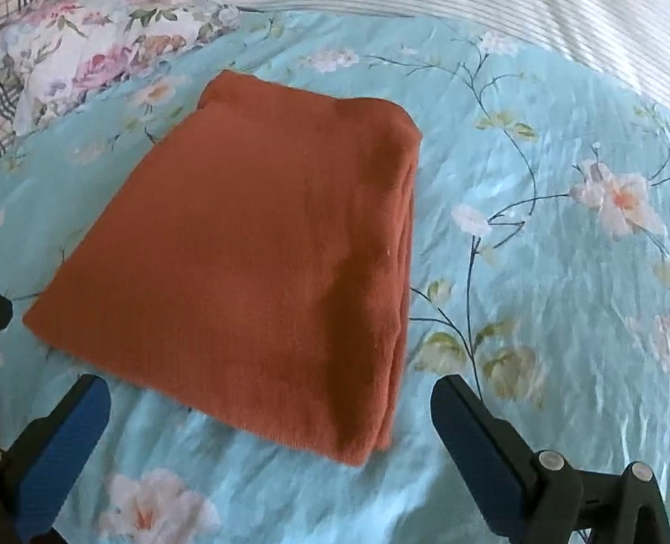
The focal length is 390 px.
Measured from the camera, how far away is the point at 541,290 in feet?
0.785

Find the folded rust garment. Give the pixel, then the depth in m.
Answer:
(249, 268), 0.211 m

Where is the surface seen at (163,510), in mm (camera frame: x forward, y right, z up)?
(154, -81, -121)

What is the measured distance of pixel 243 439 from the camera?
0.179m

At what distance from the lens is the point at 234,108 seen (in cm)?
34.1

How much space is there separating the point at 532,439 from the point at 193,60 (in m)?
0.609

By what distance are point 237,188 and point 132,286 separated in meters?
0.097

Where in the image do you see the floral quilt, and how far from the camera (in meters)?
(555, 293), 0.236 meters

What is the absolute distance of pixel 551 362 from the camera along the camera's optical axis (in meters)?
0.200

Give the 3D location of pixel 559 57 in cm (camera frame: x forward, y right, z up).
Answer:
(42.5, 33.6, 29.8)

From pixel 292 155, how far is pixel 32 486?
26.8cm

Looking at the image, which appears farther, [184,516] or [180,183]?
[180,183]

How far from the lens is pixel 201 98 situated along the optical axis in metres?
0.364

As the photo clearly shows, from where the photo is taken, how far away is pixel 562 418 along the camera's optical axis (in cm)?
17.4

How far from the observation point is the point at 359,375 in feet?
0.553

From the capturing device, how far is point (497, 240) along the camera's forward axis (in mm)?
273

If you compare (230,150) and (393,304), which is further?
(230,150)

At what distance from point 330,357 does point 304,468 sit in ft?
0.187

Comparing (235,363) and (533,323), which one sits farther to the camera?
(533,323)
